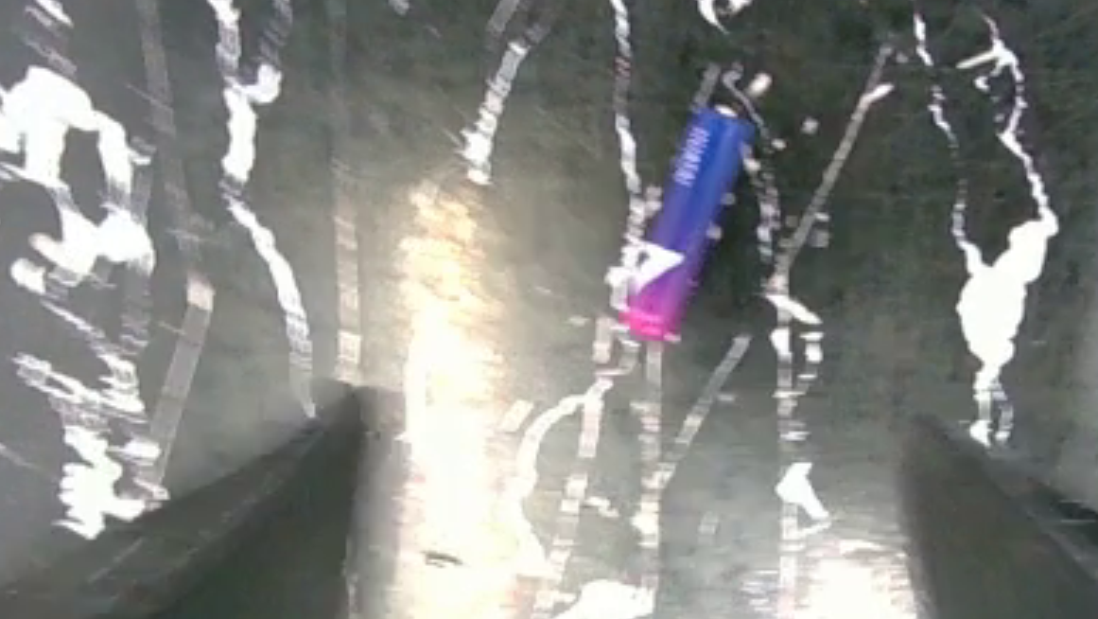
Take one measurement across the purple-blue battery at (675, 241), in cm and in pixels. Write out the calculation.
Real size ≈ 4.3 cm
Edges: (640, 332), (726, 113)
Size in the image = sqrt((726 - 640)^2 + (332 - 113)^2) = 235 px
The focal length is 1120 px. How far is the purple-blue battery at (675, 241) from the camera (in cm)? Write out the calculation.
Depth = focal length * real size / size in the image = 1120 * 4.3 / 235 = 20.5 cm
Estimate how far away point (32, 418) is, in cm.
24.0
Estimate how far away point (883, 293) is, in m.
0.205
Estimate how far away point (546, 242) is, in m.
0.213
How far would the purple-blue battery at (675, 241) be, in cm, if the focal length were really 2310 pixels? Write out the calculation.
Depth = focal length * real size / size in the image = 2310 * 4.3 / 235 = 42.3 cm
